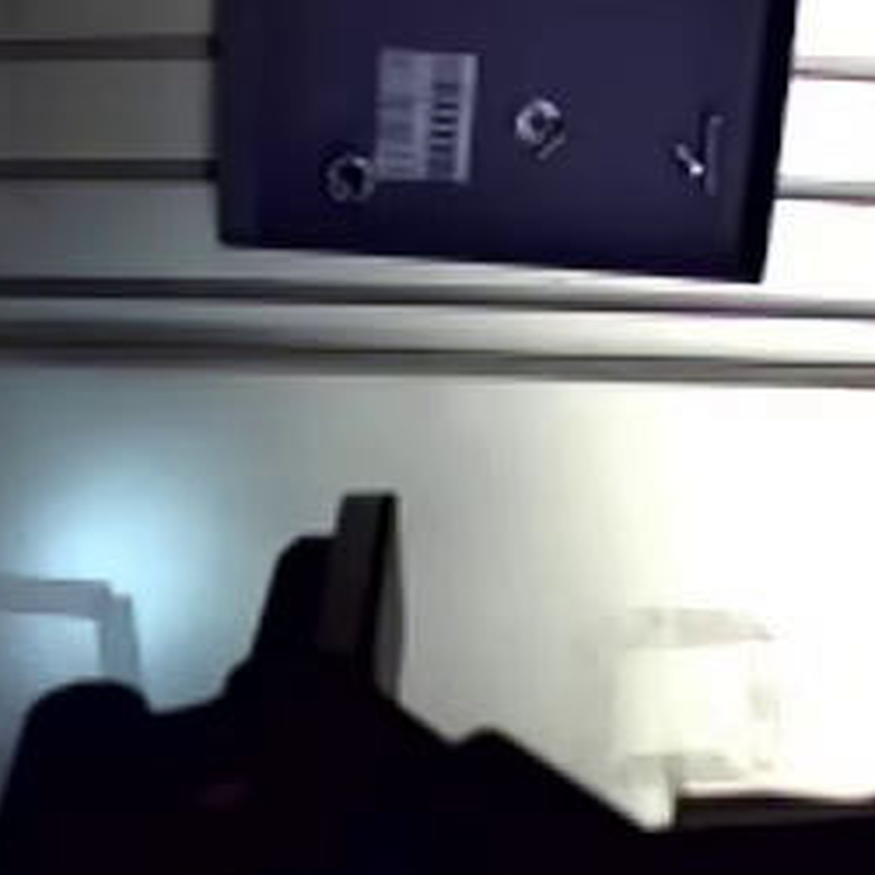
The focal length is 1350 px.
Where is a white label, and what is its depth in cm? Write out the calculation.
Location: (432, 113)
Edge pixels: (418, 181), (429, 52)
Size in the image = sqrt((429 - 418)^2 + (181 - 52)^2) = 129 px
Actual size: about 5.0 cm
Distance = focal length * actual size / size in the image = 1350 * 5.0 / 129 = 52.3 cm
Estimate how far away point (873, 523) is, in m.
0.567
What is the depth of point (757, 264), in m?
0.507
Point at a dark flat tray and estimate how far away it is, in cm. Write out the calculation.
Location: (285, 40)
Edge pixels: (215, 75), (780, 116)
Size in the image = sqrt((780 - 215)^2 + (116 - 75)^2) = 566 px
Actual size: about 21.4 cm
Distance = focal length * actual size / size in the image = 1350 * 21.4 / 566 = 51.0 cm
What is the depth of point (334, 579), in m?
0.142
